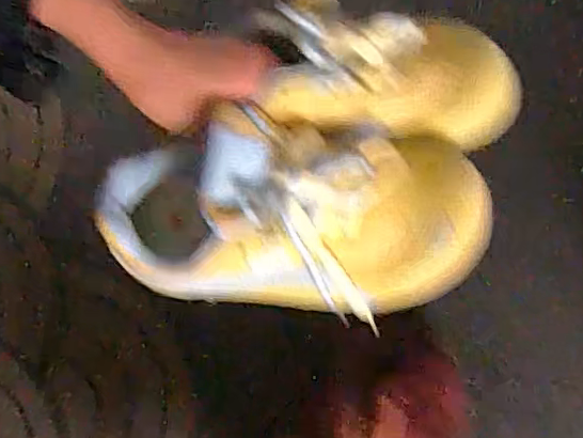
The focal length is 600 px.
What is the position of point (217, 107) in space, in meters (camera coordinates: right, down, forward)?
(-0.041, -0.062, 0.337)

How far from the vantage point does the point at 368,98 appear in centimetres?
36.2

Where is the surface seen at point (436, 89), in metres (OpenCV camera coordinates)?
(0.090, -0.080, 0.372)

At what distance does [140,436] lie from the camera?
0.526m

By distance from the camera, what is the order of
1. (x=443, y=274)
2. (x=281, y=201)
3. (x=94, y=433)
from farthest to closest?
(x=94, y=433), (x=443, y=274), (x=281, y=201)

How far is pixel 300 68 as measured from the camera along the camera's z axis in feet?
1.145

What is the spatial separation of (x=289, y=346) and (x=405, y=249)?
22.5 cm

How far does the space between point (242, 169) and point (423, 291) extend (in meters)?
0.136

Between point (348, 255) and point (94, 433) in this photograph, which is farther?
point (94, 433)

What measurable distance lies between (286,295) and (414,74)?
157mm

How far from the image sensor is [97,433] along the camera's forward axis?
0.528 metres

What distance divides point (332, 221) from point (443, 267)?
7.8 centimetres

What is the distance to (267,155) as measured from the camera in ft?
1.106

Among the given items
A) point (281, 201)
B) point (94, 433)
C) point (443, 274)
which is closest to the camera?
point (281, 201)

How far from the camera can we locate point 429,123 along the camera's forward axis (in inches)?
14.65

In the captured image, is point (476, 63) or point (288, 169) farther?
point (476, 63)

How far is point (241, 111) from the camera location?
1.120 feet

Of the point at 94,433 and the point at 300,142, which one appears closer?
the point at 300,142

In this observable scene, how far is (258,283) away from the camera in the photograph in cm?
36.4

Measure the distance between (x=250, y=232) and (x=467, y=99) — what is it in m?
0.164

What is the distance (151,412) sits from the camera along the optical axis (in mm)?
536

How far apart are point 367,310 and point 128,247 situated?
0.148 meters

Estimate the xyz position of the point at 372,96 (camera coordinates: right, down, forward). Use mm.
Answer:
(49, -73, 362)
